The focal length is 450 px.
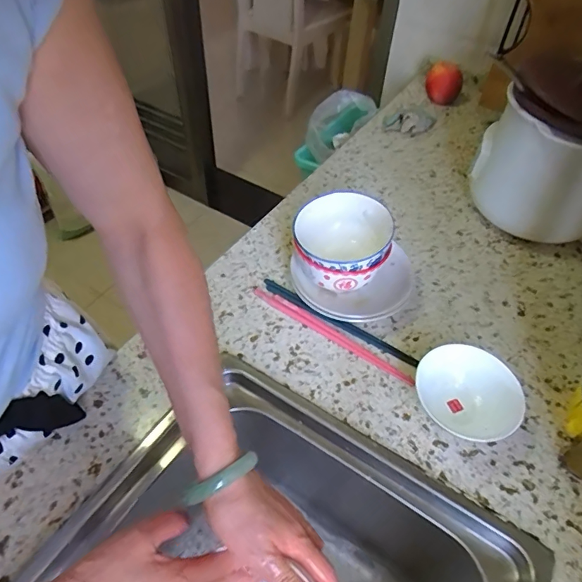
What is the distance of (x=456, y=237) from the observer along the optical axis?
0.722 metres

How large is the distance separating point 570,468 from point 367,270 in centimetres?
30.3

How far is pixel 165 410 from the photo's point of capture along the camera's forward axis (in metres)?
0.515

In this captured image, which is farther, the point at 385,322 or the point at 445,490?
the point at 385,322

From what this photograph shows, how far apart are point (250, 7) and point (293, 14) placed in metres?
0.377

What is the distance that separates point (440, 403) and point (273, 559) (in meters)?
0.275

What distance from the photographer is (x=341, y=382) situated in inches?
21.41

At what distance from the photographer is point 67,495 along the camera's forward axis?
0.450 m

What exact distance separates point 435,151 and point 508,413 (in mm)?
564

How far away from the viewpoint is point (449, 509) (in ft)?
1.496

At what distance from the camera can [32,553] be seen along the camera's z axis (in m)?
0.419

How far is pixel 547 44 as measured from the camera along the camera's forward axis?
0.761 m

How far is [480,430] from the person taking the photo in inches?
19.85

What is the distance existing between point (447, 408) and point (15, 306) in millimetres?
448

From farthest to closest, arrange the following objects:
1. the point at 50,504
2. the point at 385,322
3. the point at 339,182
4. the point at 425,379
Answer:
the point at 339,182 → the point at 385,322 → the point at 425,379 → the point at 50,504

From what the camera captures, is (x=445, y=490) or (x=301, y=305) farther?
(x=301, y=305)

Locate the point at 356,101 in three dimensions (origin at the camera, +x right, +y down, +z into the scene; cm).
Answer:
(14.5, -42.0, 101.0)

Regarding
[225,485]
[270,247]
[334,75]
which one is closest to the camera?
[225,485]

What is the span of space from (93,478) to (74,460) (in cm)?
3.1

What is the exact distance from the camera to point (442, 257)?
2.244 ft

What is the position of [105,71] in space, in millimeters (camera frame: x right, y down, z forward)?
(-111, -131, 271)

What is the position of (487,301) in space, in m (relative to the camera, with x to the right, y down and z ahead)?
(0.276, 0.014, 0.639)

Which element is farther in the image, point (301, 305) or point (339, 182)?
point (339, 182)
